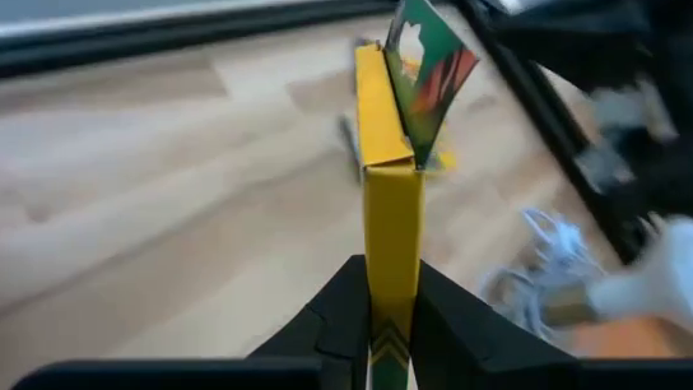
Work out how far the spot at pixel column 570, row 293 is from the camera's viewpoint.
That's 37.6 centimetres.
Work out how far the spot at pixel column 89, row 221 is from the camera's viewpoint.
That's 25.9 centimetres.
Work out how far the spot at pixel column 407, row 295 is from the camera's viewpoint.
That's 8.2 centimetres.
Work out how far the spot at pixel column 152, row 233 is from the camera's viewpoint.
That's 27.4 centimetres.
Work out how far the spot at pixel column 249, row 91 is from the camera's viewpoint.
That's 35.6 centimetres.
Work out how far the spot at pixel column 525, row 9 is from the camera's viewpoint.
That's 25.5 centimetres.
